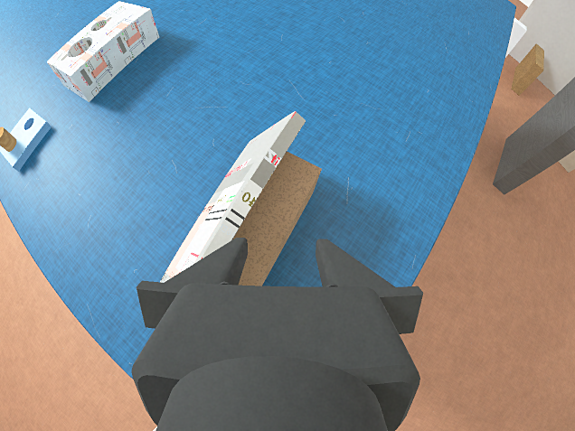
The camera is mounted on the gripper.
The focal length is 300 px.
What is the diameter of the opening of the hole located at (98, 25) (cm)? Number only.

2.2

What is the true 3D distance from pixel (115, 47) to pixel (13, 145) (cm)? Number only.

16.1

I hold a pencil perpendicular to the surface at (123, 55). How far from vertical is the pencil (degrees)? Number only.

90

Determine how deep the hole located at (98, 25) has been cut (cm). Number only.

0.8

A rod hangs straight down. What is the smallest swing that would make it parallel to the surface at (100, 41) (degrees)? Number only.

89

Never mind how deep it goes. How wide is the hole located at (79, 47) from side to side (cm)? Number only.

3.4

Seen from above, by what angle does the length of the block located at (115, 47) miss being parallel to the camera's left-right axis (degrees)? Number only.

58

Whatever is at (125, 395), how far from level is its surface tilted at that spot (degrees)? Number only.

0

